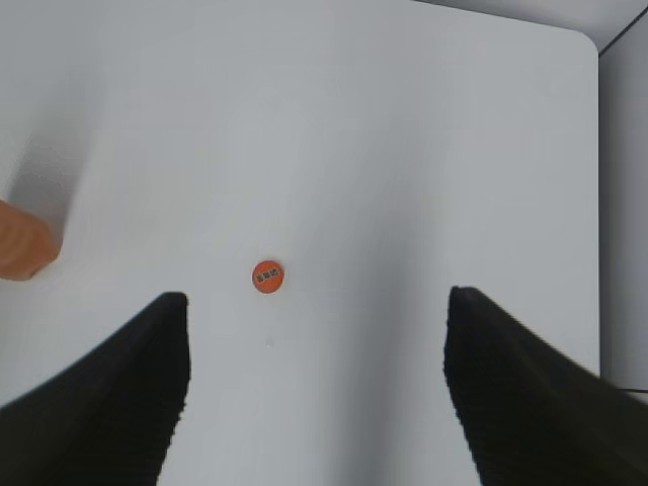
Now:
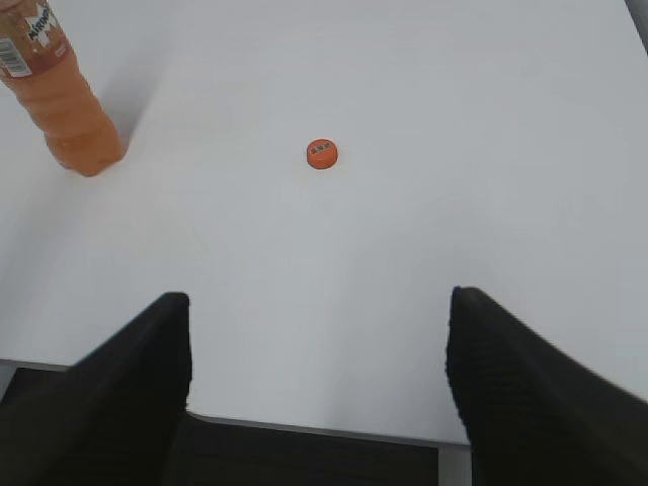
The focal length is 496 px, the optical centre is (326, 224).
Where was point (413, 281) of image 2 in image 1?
[336, 436]
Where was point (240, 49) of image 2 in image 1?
[186, 99]
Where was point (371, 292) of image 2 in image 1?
[298, 444]
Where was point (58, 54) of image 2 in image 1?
out of view
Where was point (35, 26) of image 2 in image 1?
out of view
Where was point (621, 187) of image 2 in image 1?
hidden
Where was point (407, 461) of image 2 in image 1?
out of view
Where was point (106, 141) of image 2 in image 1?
[38, 253]
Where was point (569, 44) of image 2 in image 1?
[536, 151]
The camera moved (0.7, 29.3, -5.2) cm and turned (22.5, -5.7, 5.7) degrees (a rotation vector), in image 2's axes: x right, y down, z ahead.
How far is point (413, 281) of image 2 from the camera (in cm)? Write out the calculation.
In image 1: (336, 436)
Lens distortion: small
With the camera's turn undone = (336, 436) rotated by (-22.5, 5.7, -5.7) degrees = (437, 730)
Disparity in y = 730 - 281 = 449 px
Pixels from centre = 730 - 224 = 506 px
Depth = (focal length * move down - pixels from centre * move ahead) / disparity = (496 * 29.3 - 506 * (-5.2)) / 449 = (14532.8 - (-2631.2)) / 449 = 17164 / 449 = 38.2 cm
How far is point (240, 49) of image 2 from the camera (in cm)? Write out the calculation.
In image 1: (186, 99)
Lens distortion: small
With the camera's turn undone = (186, 99) rotated by (-22.5, 5.7, -5.7) degrees = (239, 309)
Disparity in y = 309 - 49 = 260 px
Pixels from centre = 309 - 224 = 85 px
Depth = (focal length * move down - pixels from centre * move ahead) / disparity = (496 * 29.3 - 85 * (-5.2)) / 260 = (14532.8 - (-442)) / 260 = 14974.8 / 260 = 57.6 cm
